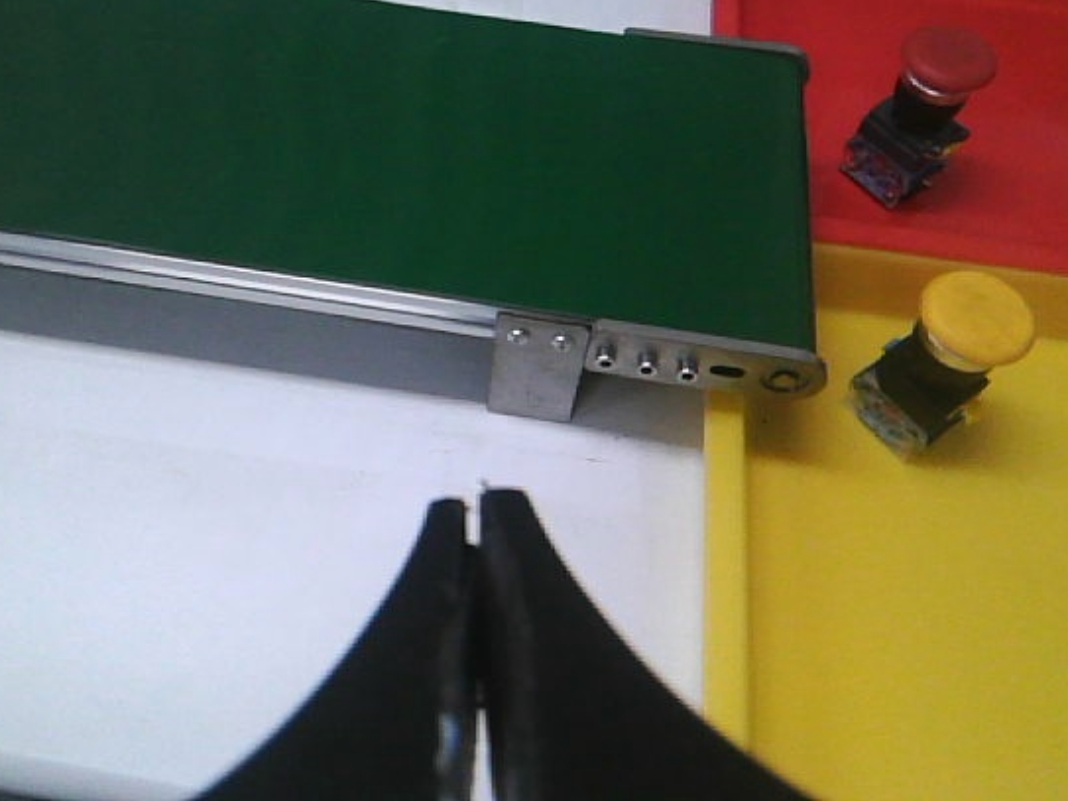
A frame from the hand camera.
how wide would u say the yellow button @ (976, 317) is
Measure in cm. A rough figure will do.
4
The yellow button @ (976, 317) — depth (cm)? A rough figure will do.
33
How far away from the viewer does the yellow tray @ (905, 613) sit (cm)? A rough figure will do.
35
